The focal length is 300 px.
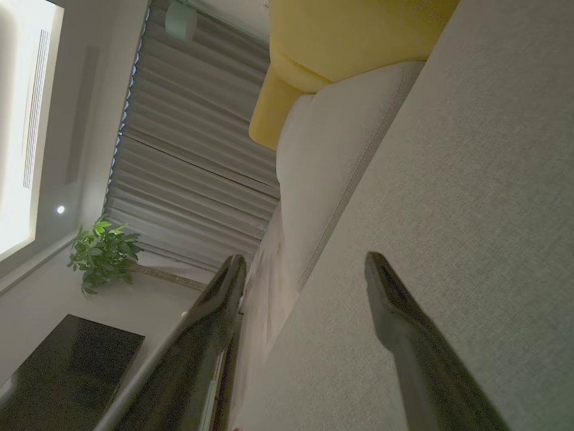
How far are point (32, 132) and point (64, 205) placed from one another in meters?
1.164

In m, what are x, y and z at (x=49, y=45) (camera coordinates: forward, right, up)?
(2.528, -1.942, 1.391)

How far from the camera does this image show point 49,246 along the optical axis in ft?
11.968

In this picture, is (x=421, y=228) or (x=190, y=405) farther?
(x=421, y=228)

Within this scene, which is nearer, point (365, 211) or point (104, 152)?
point (365, 211)

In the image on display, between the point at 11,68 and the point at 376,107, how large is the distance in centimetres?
309.4

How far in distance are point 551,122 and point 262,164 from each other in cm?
377.8

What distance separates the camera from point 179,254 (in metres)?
4.257

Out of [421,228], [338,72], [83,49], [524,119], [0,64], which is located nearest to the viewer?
[524,119]

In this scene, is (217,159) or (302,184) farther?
(217,159)

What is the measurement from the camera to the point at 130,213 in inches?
159.05

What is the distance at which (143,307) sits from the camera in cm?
327.6

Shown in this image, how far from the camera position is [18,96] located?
256.3 centimetres

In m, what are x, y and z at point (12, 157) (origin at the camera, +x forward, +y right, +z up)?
(2.742, -2.478, 0.528)

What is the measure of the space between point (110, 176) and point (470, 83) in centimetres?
431.2

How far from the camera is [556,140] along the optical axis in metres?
0.155

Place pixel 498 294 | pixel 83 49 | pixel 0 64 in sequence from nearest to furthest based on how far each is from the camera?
pixel 498 294, pixel 0 64, pixel 83 49

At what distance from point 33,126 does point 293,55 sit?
2.709m

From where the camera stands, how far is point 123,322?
3.016 metres

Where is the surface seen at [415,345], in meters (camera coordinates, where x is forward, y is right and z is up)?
(0.068, 0.031, -0.032)

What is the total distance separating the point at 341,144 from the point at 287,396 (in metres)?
0.502

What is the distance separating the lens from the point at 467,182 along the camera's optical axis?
20.5 centimetres

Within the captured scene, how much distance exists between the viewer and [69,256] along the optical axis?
359.7 centimetres
